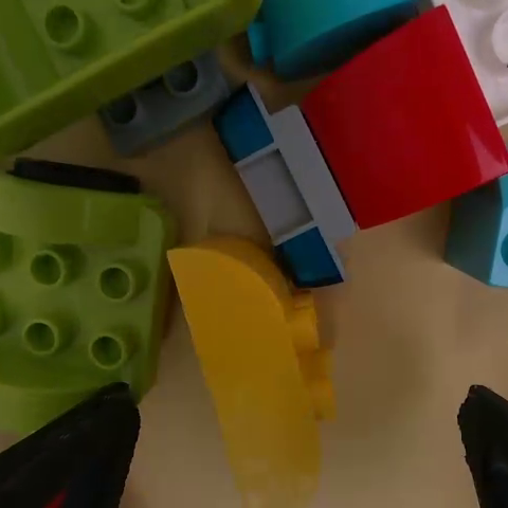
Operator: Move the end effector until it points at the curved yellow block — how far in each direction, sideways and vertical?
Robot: left 0.010 metres / up 0.017 metres
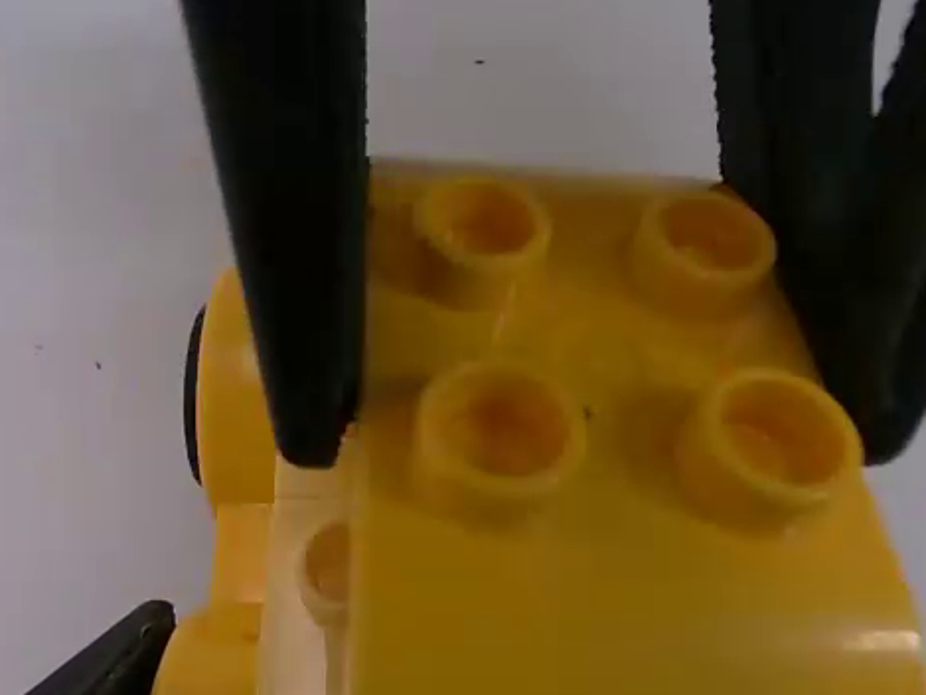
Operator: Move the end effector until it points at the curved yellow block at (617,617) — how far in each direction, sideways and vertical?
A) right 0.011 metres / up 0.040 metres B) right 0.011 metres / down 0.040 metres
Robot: A
